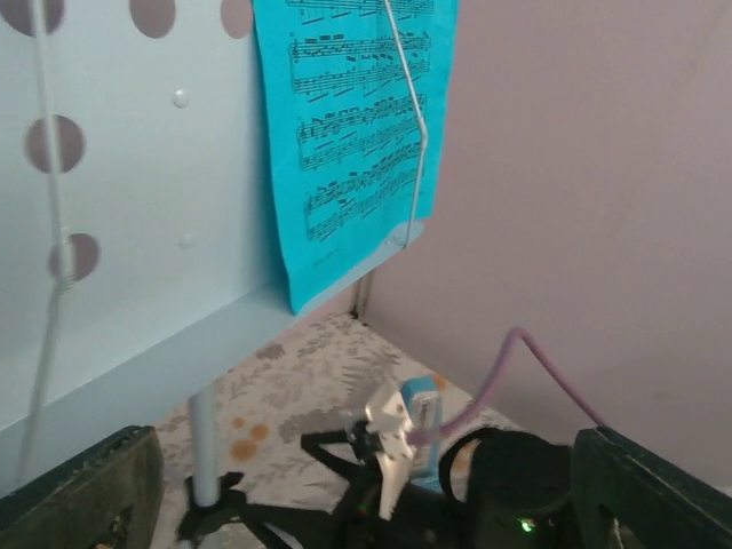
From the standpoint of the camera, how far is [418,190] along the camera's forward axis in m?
0.40

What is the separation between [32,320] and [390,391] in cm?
23.1

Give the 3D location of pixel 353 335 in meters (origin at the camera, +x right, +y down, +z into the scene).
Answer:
(-0.025, 0.124, 1.007)

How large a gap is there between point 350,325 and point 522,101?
540 mm

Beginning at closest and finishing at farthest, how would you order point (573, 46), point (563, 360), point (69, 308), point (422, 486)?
point (69, 308) → point (422, 486) → point (573, 46) → point (563, 360)

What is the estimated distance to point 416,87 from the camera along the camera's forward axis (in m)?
0.35

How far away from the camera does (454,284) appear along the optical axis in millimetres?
925

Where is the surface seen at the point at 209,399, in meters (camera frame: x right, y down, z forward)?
(-0.112, 0.090, 0.353)

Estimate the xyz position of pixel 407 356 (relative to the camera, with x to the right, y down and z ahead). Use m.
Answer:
(0.081, 0.160, 0.974)

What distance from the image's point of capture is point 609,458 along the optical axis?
0.249ft

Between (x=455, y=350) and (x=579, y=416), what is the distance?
0.806 feet

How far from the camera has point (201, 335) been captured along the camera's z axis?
9.87 inches

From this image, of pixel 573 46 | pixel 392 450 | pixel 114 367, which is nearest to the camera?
pixel 114 367

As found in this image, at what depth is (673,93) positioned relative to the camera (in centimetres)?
61.5

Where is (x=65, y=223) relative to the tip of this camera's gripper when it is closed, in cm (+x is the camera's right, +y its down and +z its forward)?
(-10.9, -5.2, 8.0)

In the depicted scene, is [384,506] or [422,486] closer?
[384,506]

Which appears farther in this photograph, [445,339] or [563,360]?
[445,339]

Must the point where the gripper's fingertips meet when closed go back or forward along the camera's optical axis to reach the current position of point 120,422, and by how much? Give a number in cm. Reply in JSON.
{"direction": "forward", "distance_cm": 10.5}

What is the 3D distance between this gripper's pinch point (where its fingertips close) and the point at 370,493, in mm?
268

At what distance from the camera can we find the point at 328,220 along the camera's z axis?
0.971 ft

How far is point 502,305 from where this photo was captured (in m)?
0.87

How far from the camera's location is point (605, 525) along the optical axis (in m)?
0.08

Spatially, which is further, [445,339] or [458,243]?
[445,339]

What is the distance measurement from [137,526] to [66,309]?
0.14 meters

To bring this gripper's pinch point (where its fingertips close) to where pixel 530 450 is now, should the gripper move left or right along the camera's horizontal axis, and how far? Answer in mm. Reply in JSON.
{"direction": "right", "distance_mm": 99}

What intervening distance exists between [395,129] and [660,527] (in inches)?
12.35

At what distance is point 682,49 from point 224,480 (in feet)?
2.29
